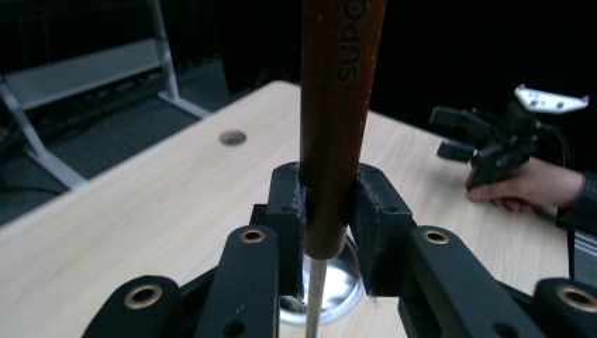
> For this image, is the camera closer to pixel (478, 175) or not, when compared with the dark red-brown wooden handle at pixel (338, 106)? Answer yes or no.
No.
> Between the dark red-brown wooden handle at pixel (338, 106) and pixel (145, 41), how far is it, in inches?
Just about 79.8 inches.
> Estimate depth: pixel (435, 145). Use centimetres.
That's 57.1 centimetres.
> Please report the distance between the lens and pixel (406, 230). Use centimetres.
Depth: 7.5 centimetres.
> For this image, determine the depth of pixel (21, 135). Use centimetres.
About 156.5 centimetres.
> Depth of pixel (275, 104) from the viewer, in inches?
Close to 25.6 inches.
